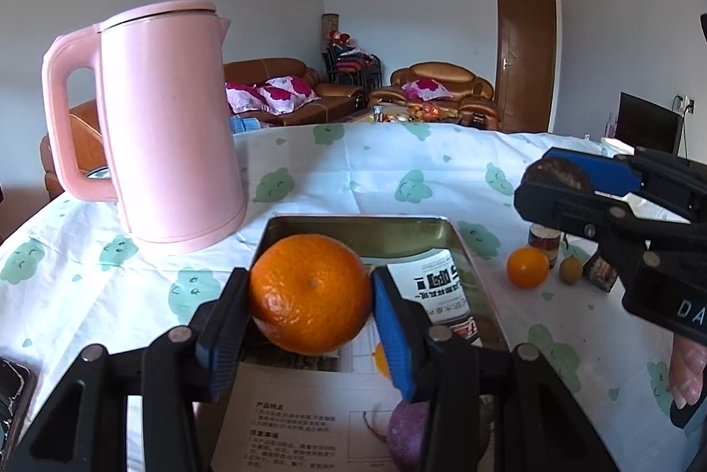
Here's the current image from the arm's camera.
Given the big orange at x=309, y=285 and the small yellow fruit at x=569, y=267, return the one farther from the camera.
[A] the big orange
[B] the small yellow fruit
B
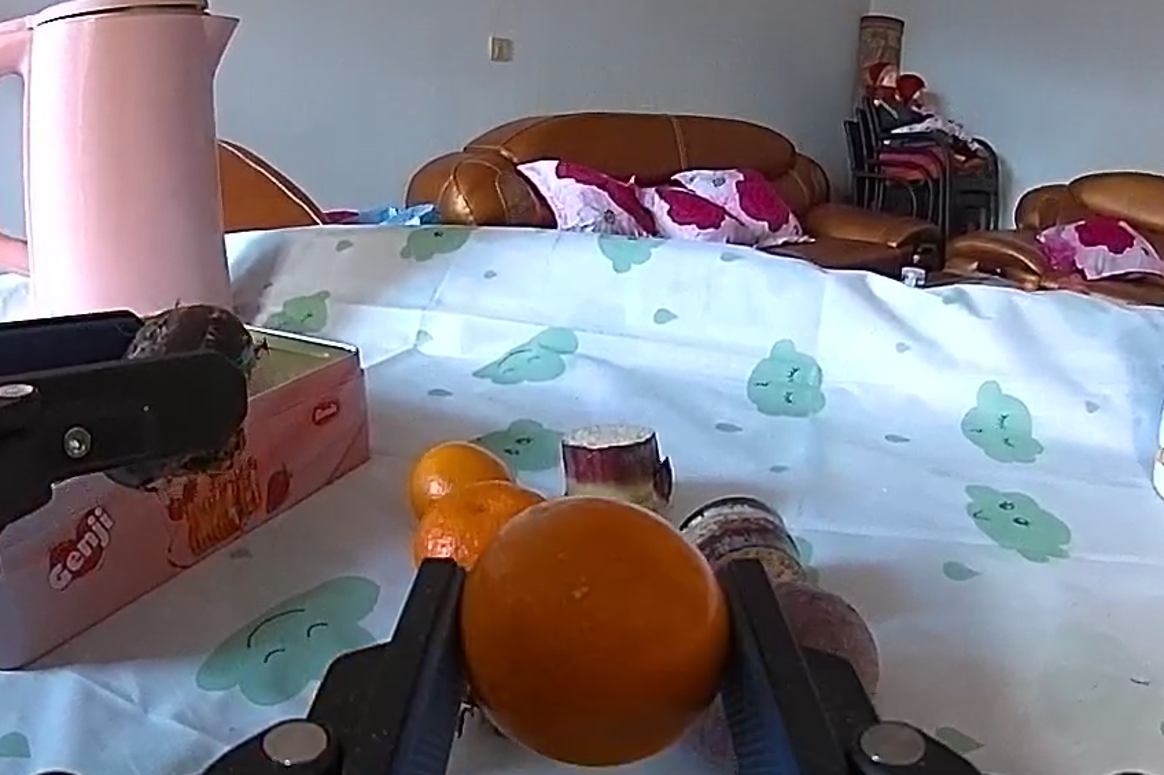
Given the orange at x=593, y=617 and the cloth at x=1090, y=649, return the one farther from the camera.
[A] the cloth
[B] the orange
A
